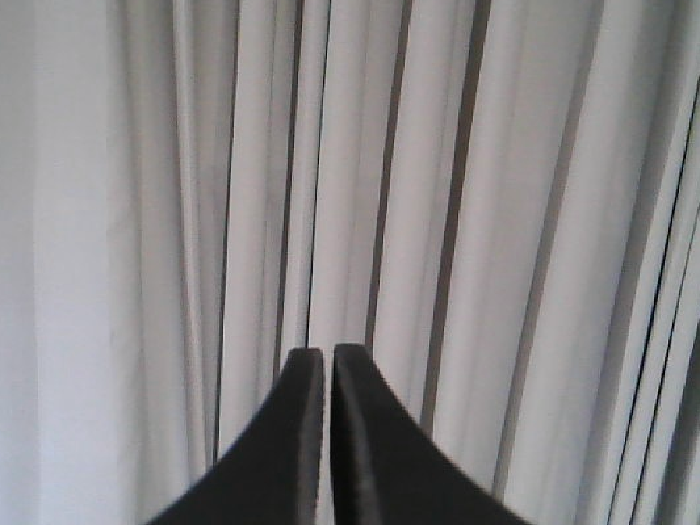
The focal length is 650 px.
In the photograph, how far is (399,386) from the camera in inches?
42.23

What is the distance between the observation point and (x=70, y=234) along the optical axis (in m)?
0.893

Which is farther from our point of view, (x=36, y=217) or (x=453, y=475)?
(x=36, y=217)

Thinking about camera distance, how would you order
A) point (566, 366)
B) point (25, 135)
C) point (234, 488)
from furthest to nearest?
point (566, 366), point (25, 135), point (234, 488)

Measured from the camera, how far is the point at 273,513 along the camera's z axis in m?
0.068

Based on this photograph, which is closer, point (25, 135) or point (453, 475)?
point (453, 475)

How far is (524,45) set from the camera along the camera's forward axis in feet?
3.031

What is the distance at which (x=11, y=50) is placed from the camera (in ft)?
2.744

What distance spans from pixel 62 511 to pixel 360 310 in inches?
21.09

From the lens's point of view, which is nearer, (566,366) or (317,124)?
(317,124)

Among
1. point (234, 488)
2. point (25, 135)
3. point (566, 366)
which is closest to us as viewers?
point (234, 488)

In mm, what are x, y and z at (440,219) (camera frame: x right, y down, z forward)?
(142, -67, 1017)

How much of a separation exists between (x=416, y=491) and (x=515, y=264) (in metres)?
0.990

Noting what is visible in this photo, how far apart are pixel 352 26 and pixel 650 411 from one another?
2.435 feet

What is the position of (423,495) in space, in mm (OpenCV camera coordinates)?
(8, 25, 73)

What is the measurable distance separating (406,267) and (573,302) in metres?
0.262

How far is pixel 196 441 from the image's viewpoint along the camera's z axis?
107.7 centimetres

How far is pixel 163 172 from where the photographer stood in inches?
37.14

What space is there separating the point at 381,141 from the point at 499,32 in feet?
0.733

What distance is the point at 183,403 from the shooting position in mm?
1053

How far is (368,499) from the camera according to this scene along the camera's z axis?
7.2cm

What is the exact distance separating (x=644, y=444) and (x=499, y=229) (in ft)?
1.358

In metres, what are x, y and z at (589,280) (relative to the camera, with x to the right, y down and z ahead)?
(0.366, 0.026, 1.017)
